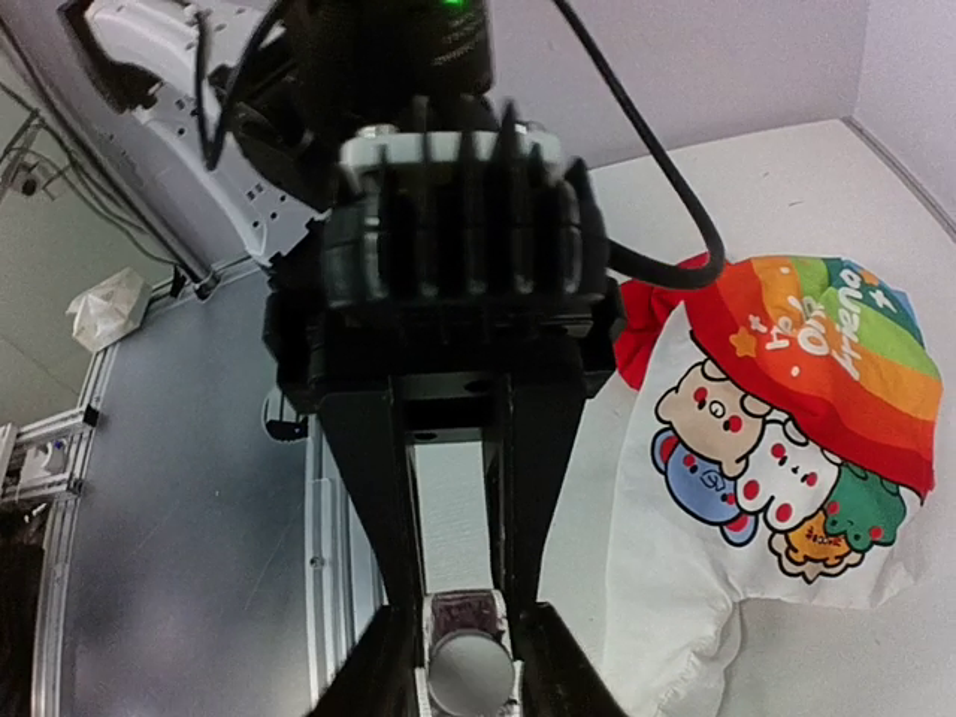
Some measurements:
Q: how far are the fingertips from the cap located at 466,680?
Approximately 0.5 inches
